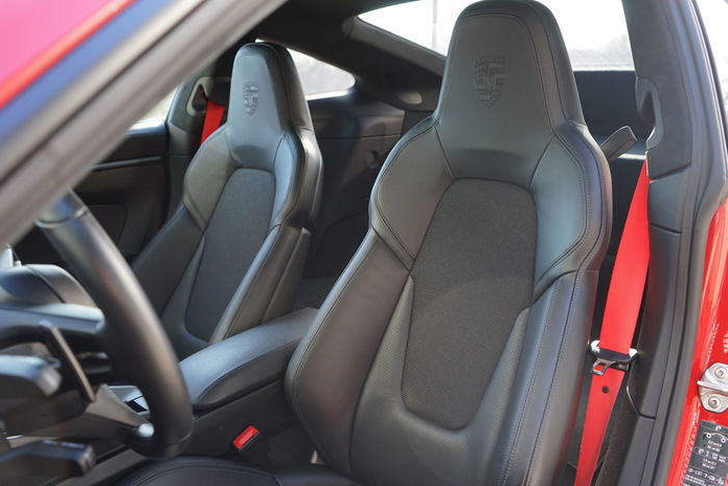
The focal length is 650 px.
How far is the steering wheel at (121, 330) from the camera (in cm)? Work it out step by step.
Edges: (63, 195), (177, 453)
Physical size ≈ 27.1 cm
Size in pixels = √((177 - 63)² + (453 - 195)²) = 282 px
Depth = focal length × physical size / size in pixels = 650 × 27.1 / 282 = 62.5 cm
